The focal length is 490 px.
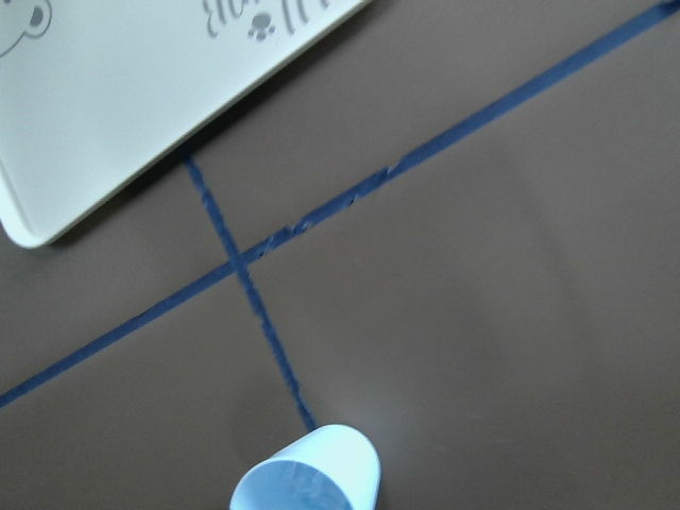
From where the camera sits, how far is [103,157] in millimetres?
388

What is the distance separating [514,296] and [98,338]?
320mm

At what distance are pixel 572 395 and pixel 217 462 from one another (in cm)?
25.2

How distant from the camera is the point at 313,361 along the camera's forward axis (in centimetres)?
34.1

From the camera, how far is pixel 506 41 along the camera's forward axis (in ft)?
0.983

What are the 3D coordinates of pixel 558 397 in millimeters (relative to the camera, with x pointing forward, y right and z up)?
(295, 130, -87)

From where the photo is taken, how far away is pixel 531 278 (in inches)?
11.73

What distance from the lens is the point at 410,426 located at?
1.056 ft

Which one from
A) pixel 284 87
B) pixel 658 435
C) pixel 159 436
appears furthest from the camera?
pixel 159 436

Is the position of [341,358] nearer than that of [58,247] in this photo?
Yes

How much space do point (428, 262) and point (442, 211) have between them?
34 millimetres

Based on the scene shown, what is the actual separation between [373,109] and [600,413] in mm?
233

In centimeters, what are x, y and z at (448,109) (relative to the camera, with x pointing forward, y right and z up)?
(31.1, 6.8, 9.1)

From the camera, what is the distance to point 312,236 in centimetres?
34.0

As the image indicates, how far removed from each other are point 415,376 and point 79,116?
0.331m

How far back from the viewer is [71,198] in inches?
15.69

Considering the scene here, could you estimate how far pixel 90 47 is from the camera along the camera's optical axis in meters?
0.392

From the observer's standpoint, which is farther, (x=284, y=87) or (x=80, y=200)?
(x=80, y=200)

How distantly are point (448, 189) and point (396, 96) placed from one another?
7.0 cm

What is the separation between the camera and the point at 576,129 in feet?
0.948

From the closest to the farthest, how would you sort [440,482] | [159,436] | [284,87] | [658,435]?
[658,435], [440,482], [284,87], [159,436]

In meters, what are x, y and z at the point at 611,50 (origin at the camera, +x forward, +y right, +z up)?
(0.283, 0.156, 0.117)

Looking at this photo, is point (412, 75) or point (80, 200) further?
point (80, 200)
